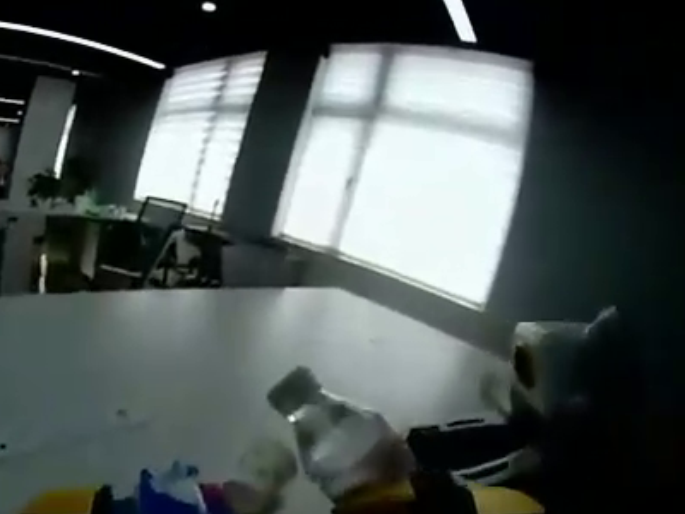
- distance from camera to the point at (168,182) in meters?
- 3.83m
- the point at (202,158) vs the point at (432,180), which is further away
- The point at (202,158)
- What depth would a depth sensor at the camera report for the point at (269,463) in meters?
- 0.43m
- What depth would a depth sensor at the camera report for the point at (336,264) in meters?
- 2.69m
